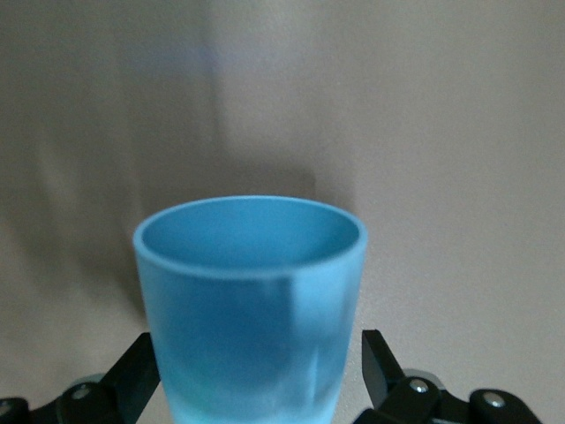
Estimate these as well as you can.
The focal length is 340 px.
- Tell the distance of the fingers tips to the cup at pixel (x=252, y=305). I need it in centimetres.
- 7.0 centimetres
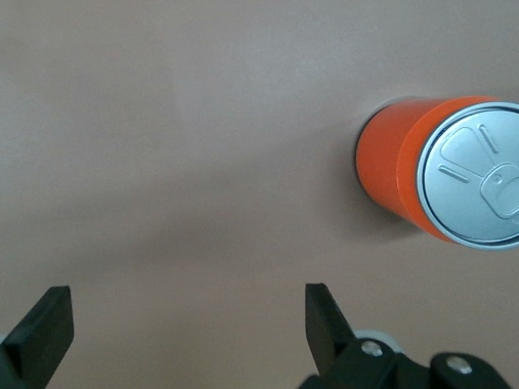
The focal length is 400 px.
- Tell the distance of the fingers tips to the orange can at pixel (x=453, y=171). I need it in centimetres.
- 38.5 centimetres
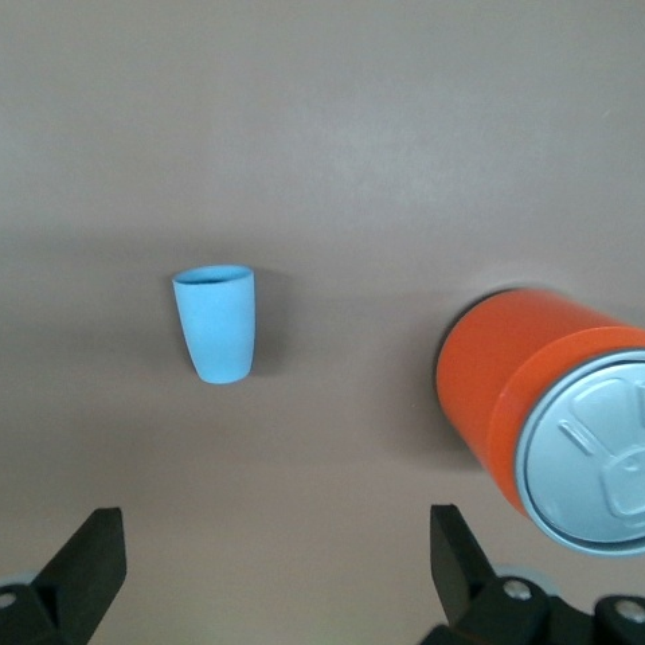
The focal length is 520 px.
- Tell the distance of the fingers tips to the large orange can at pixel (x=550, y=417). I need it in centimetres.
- 27.1 centimetres
